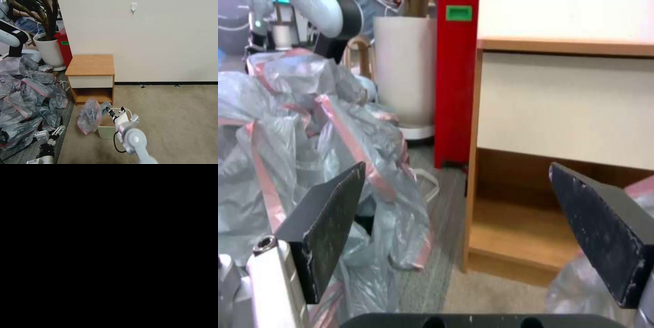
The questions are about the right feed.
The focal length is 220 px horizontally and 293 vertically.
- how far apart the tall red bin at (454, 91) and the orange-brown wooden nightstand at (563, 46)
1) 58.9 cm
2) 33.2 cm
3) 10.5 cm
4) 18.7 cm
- 1
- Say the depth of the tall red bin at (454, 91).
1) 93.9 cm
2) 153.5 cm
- 1
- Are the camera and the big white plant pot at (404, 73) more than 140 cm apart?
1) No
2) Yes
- 1
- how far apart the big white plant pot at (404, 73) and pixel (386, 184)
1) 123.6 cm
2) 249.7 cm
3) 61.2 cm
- 3
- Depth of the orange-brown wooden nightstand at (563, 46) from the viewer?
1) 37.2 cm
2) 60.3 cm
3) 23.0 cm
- 1
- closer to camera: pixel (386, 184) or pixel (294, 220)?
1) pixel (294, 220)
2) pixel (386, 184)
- 1
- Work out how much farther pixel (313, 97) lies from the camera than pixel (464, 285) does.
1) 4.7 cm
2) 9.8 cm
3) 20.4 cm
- 3
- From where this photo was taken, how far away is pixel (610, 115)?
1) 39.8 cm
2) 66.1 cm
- 1
